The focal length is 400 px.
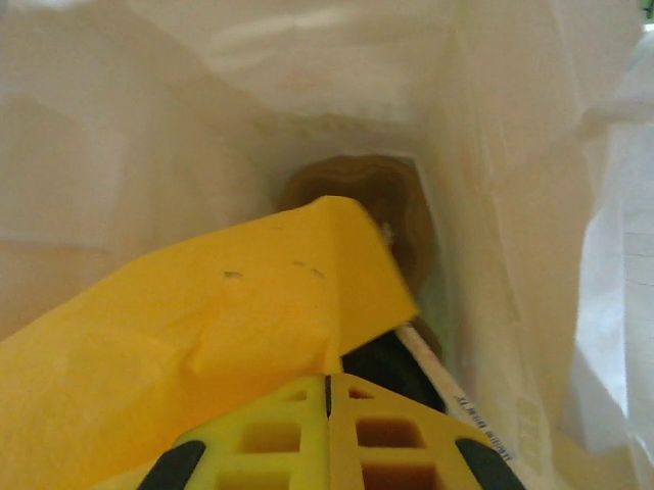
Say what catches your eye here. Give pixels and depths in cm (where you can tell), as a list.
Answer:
- coffee cup (380, 365)
- yellow napkin (204, 337): 9.6 cm

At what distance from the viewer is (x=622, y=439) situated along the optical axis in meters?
0.069

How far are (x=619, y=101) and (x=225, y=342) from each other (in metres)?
0.091

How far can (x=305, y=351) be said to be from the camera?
0.099 m

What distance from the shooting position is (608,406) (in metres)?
0.069

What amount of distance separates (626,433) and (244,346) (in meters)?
0.077

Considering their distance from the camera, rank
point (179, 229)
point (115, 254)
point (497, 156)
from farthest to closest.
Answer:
point (179, 229)
point (115, 254)
point (497, 156)

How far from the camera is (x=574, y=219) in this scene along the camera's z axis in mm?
75

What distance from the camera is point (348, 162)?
0.287 m

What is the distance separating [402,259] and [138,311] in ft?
0.721

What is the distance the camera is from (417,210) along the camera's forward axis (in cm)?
28.0

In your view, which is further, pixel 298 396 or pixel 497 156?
pixel 497 156

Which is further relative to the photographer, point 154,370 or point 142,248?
point 142,248

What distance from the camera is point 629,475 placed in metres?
0.069

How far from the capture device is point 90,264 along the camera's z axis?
0.126m

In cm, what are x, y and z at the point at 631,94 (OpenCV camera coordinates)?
(5.0, -2.4, 6.4)

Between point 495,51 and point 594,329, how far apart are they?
0.072 m

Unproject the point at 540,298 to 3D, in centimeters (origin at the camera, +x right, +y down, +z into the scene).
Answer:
(5.2, 1.2, 9.5)
